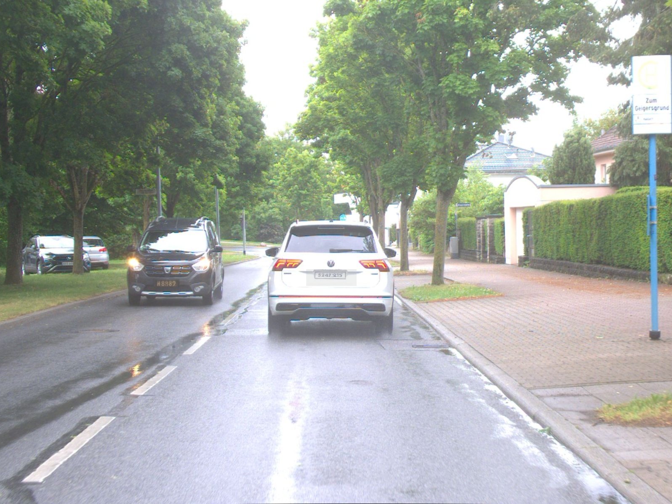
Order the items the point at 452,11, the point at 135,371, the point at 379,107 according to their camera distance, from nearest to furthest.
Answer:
the point at 135,371, the point at 452,11, the point at 379,107

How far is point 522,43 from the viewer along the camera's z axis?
3597 cm

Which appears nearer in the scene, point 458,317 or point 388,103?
point 458,317

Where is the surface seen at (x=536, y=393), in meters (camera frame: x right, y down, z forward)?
(1.81, 1.27, 12.99)

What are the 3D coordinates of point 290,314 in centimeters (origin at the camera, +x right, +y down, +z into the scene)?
(-62, 85, 1970)

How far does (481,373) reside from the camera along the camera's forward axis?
49.6 ft

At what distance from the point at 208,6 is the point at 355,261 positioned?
17291mm

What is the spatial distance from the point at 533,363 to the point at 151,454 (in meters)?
6.74

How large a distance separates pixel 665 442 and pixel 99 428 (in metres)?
4.05

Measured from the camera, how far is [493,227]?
67.6 meters

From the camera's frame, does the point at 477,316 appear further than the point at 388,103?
No

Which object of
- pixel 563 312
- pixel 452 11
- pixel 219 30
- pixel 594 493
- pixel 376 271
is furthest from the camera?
pixel 219 30

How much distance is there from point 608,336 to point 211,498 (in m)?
10.7

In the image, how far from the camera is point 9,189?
38084 millimetres

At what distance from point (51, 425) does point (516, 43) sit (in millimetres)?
25554

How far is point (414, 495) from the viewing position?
26.5ft

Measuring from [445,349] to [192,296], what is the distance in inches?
468

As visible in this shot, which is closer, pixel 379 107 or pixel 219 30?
pixel 219 30

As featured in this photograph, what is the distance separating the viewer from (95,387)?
44.2ft

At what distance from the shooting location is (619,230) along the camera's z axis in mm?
37082

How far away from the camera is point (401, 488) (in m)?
8.33

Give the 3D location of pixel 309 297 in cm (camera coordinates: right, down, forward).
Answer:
(-35, 61, 1955)

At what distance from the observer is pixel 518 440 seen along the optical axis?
1041 cm
